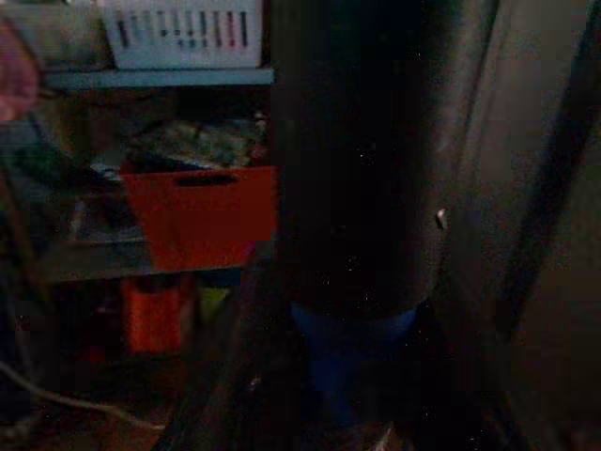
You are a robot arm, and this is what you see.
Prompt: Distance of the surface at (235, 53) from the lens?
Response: 55.4 centimetres.

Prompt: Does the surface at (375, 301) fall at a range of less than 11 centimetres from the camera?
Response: Yes.

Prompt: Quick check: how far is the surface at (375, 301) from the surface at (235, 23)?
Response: 56.5 centimetres.

